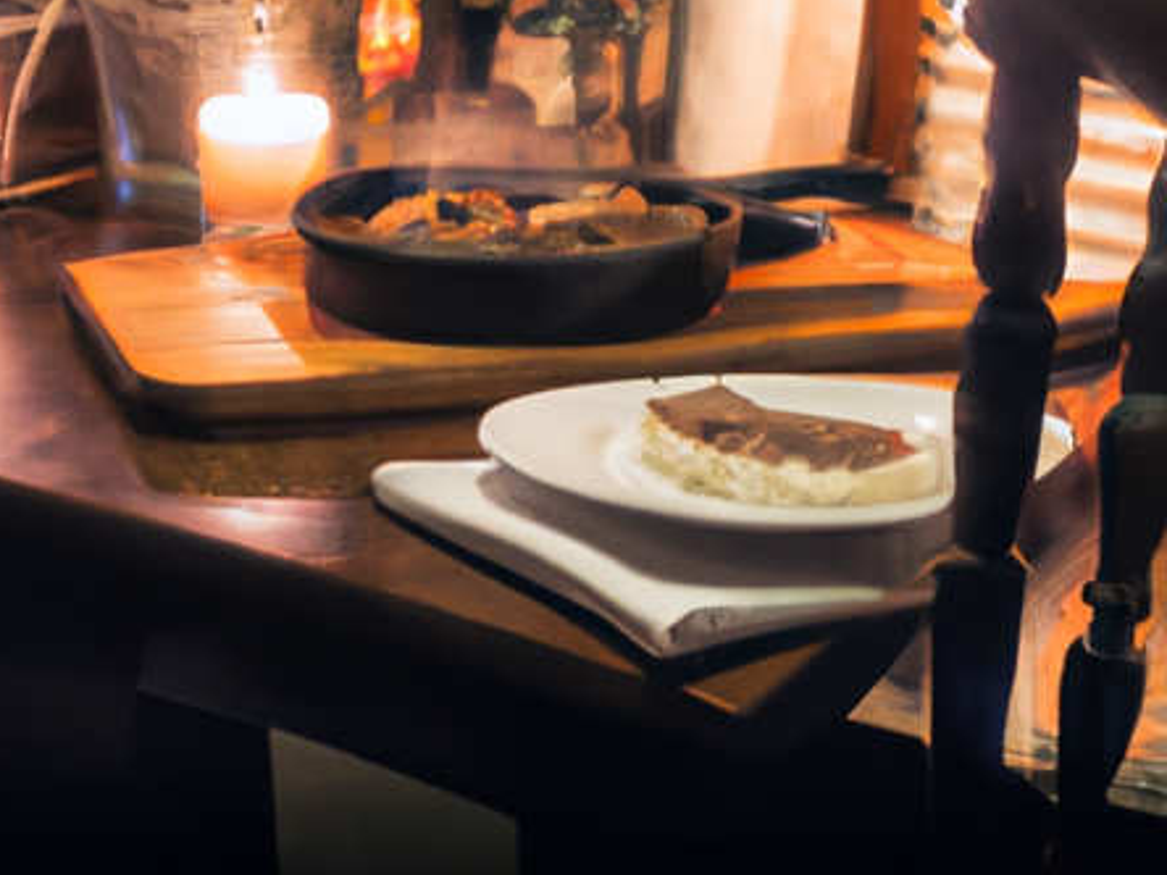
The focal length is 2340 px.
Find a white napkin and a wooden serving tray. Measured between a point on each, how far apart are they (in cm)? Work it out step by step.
White napkin: at (663, 555), depth ≈ 90.2 cm
Wooden serving tray: at (324, 369), depth ≈ 105.4 cm
Offset across the image ≈ 15.4 cm
Depth offset = 105.4 - 90.2 = 15.2 cm
Straight-line distance = √(offset across the image² + depth offset²) = √(15.4² + 15.2²) = 21.6 cm
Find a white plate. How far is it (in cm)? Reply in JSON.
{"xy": [613, 440], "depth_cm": 97.4}
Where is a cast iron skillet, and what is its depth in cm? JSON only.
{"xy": [513, 279], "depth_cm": 106.6}
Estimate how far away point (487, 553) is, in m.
0.92
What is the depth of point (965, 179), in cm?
143.7
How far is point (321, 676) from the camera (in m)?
0.96
